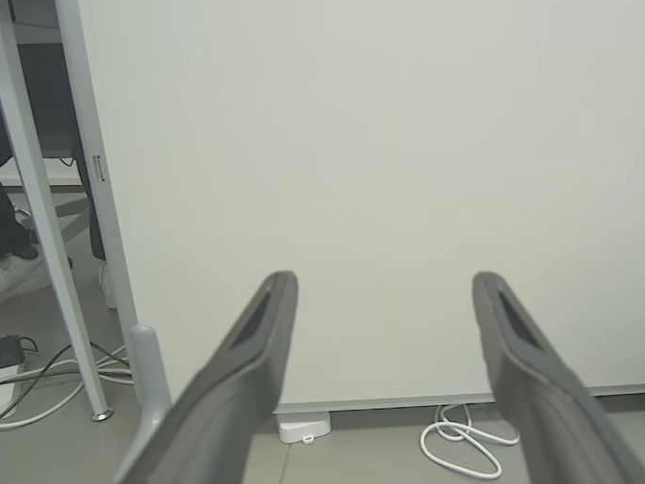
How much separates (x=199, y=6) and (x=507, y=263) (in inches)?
22.17

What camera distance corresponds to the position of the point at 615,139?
61.6cm

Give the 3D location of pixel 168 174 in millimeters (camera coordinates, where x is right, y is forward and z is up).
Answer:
(-214, 694, 96)

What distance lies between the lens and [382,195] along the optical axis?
0.675m

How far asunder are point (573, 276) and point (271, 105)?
53.3cm

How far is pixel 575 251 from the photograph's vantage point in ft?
2.219

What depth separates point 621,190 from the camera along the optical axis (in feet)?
2.095

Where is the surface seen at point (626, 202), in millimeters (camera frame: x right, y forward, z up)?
(469, 643, 63)

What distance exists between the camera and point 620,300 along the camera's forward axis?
2.293 ft

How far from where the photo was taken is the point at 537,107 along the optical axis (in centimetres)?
61.2

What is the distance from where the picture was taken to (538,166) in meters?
0.639

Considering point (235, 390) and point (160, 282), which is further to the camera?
point (160, 282)

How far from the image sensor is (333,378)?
789 millimetres

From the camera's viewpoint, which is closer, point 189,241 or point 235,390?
point 235,390

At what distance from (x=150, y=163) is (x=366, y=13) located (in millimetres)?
361

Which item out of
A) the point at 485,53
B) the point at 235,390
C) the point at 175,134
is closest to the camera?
the point at 235,390

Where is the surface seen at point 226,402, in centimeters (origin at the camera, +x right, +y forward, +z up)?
(-1.4, 7.3, -2.5)

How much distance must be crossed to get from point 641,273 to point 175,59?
77.4 centimetres

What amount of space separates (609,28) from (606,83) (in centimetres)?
7.1

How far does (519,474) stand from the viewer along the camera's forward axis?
0.697m

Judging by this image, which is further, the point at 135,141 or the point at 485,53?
the point at 135,141

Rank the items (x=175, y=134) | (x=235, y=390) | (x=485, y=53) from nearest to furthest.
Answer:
(x=235, y=390) < (x=485, y=53) < (x=175, y=134)

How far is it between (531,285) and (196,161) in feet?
1.788
